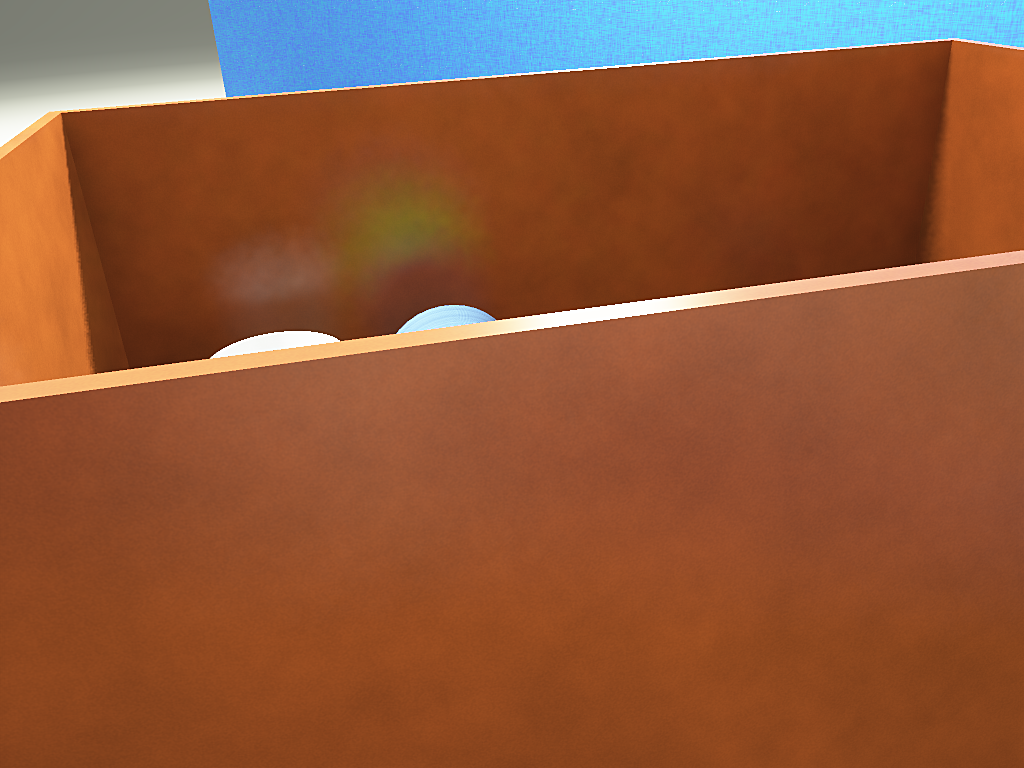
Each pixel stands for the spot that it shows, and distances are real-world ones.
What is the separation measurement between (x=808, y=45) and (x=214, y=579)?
345.6 centimetres

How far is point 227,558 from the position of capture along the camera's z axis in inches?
8.26

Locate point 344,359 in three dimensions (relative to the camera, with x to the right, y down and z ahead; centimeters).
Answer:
(-3.7, -0.5, 19.5)

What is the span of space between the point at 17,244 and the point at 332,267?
211mm

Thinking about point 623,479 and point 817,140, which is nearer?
point 623,479

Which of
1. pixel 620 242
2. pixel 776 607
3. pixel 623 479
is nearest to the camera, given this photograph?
pixel 623 479

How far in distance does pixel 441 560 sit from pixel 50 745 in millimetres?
108

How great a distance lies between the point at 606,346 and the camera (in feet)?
0.683

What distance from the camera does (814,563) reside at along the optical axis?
0.256m

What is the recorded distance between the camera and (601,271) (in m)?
0.633

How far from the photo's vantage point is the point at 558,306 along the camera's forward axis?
25.10 inches

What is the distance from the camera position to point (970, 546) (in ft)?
0.878

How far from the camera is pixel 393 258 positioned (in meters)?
0.594

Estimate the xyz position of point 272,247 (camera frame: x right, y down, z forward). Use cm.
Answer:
(-15.5, -8.8, 57.2)

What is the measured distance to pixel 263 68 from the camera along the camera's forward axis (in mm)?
5067

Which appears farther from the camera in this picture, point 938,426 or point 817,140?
point 817,140

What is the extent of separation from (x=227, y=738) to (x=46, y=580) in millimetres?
66

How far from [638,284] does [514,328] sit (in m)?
0.455

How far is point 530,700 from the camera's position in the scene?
0.831 feet

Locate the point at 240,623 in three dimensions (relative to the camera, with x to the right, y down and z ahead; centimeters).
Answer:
(-6.7, 5.9, 21.9)

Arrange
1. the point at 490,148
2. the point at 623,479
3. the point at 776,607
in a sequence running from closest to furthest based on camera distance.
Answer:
the point at 623,479 → the point at 776,607 → the point at 490,148

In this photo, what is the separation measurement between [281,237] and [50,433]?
40.1cm
